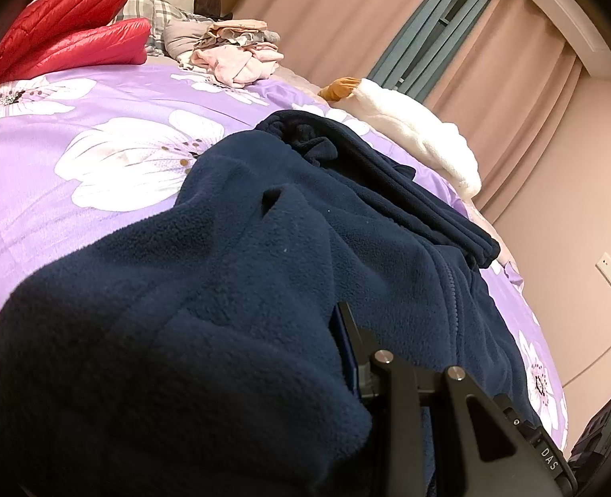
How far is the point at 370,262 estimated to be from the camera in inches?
5.94

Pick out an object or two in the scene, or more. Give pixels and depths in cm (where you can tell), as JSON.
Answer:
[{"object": "wall", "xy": [560, 226]}, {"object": "folded sleeve", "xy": [401, 187], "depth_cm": 24.6}, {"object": "purple flowered bed cover", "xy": [81, 210]}, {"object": "navy fleece jacket", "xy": [261, 267]}, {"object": "white fleece garment", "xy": [413, 127], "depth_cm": 59.3}, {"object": "plaid pillow", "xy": [157, 11]}]

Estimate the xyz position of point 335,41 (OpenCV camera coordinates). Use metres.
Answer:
(0.168, -1.118, 0.963)

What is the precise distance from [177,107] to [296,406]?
0.984ft

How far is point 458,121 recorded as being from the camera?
1052mm

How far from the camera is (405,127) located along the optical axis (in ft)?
1.959

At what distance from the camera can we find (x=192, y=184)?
0.121m

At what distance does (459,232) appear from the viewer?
25.5 cm

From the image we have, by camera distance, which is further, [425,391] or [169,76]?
[169,76]

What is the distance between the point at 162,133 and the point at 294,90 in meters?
0.518

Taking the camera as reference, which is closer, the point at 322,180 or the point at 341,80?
the point at 322,180

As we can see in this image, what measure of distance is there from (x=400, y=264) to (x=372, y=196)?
4.12 inches

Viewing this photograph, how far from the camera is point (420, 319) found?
12.0 cm

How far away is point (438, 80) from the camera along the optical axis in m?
0.957

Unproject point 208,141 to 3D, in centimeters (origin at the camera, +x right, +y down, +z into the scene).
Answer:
(-8.5, -9.4, 18.9)

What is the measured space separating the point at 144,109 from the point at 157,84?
156mm

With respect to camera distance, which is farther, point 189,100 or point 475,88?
point 475,88

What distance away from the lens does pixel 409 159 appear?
575 millimetres
